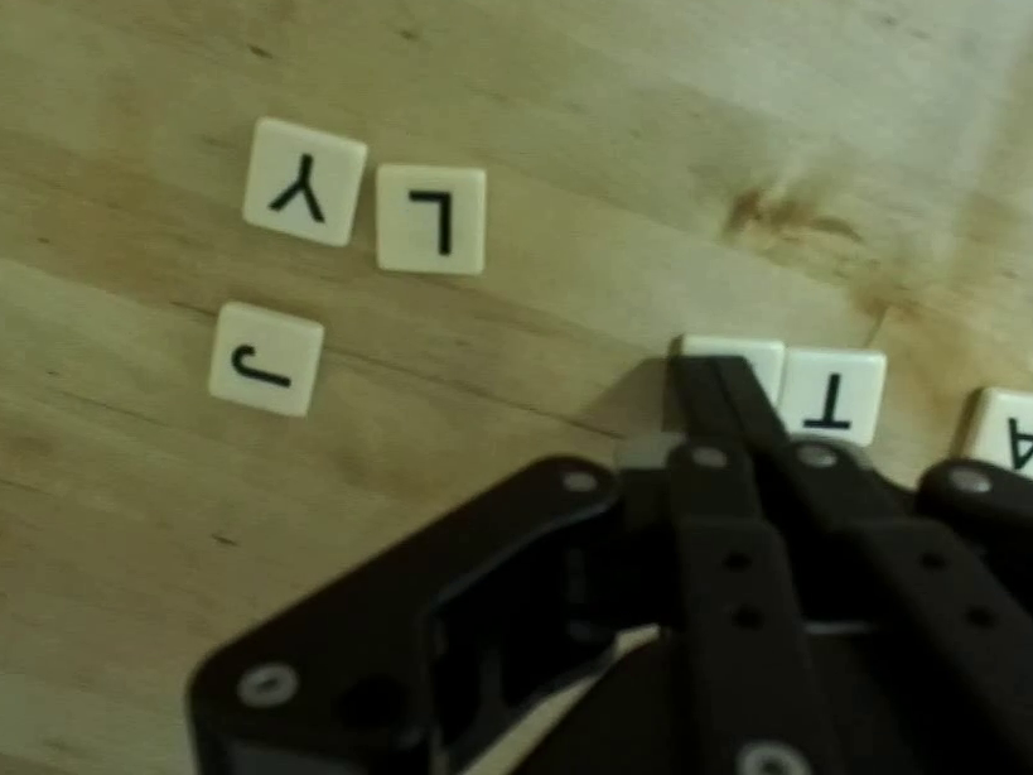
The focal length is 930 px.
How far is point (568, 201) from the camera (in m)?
0.164
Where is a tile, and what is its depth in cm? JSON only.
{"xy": [431, 198], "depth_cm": 16.0}
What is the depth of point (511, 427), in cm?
18.0
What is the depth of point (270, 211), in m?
0.161
